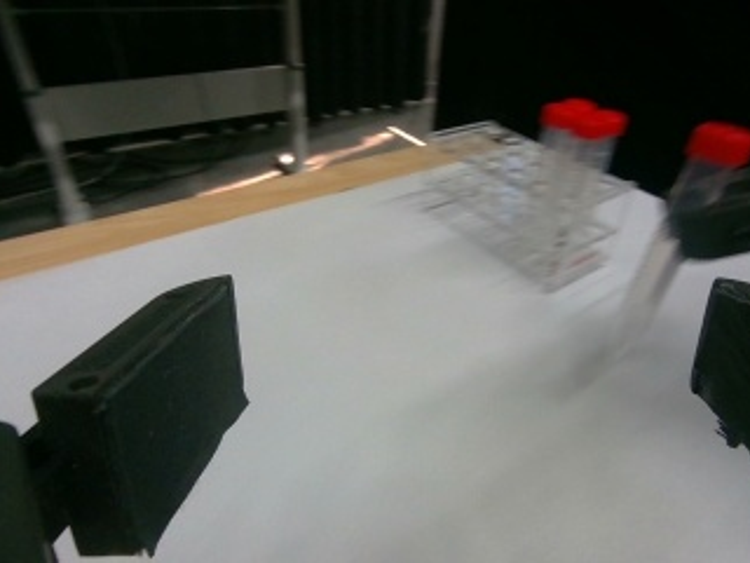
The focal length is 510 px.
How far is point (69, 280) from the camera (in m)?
0.355
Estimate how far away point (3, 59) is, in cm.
162.6
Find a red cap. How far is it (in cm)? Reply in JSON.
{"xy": [720, 141], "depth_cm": 19.3}
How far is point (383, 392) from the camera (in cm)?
29.5
